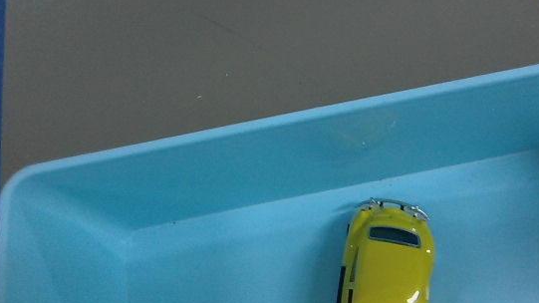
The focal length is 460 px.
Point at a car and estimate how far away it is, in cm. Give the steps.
Position in the image: (388, 253)
Edges: (340, 270), (428, 281)
Size in pixels = sqrt((428 - 340)**2 + (281 - 270)**2) = 89 px
True size ~ 4.7 cm
Depth = focal length * true size / size in pixels = 460 * 4.7 / 89 = 24.3 cm
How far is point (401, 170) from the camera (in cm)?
28.5
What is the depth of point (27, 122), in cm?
33.3
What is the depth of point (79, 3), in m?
0.373
